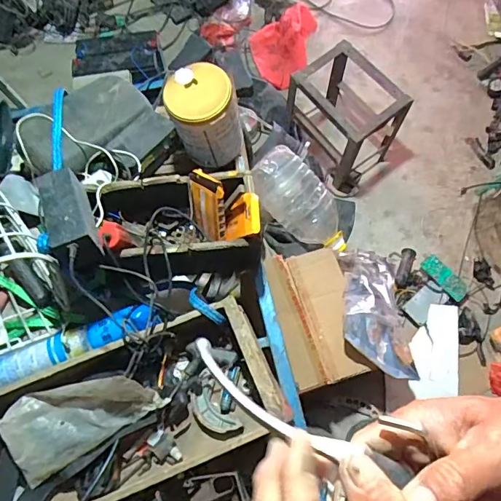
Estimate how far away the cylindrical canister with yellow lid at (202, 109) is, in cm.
89.9
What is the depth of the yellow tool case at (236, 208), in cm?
83.0
